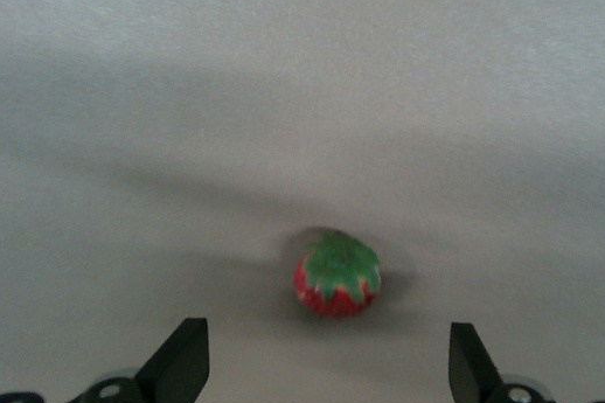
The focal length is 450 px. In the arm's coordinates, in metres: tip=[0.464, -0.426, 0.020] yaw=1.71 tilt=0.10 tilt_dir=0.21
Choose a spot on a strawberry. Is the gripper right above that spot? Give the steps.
Strawberry: pixel (336, 275)
Spot straight below the gripper: (332, 319)
Error right in the picture ≈ 0.004 m
Error up in the picture ≈ 0.027 m
Picture right, in the arm's axes = (cos(yaw), sin(yaw)) = (cos(1.71), sin(1.71)) = (-0.139, 0.990)
Picture up, in the arm's axes = (-sin(yaw), cos(yaw)) = (-0.990, -0.139)
Move = error right × picture right + error up × picture up = 0.004 × (-0.139, 0.990) + 0.027 × (-0.990, -0.139) = (-0.027, 0.000) m
Target = tip + move = (0.464, -0.426) + (-0.027, 0.000) = (0.437, -0.426) m
Length of the move = √((-0.027)² + 0.000²) = 0.027 m
Lined up (within 0.02 m)? 0.027 ≥ 0.02, so no
